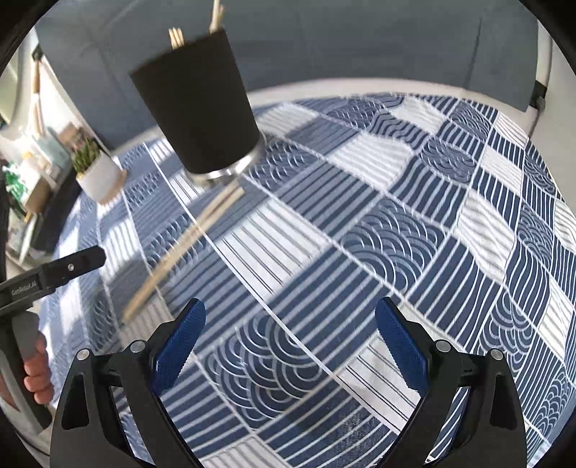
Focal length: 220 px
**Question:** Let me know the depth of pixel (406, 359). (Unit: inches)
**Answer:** 2.8 in

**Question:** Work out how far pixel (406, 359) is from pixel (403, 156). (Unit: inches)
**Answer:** 8.4 in

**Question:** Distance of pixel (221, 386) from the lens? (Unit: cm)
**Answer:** 13.4 cm

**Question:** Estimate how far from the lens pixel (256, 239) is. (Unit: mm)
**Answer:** 193 mm

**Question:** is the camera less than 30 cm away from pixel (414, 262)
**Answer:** yes

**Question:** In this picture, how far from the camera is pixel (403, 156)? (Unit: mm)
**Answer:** 210 mm

